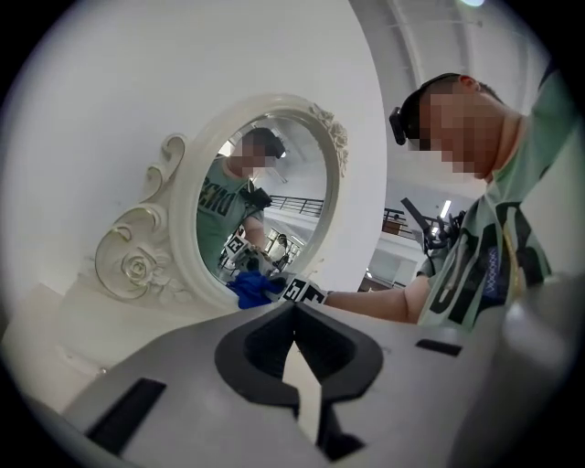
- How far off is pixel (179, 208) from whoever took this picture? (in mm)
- It's 193 mm away.
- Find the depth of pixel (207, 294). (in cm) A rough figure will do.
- Somewhere near 27 cm.
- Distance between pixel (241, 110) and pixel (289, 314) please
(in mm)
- About 370 mm.
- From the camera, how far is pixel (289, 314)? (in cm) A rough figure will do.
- Maybe 9 cm.
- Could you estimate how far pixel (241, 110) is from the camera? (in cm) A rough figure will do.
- Its depth is about 23 cm.
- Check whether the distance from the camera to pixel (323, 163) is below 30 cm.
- nope
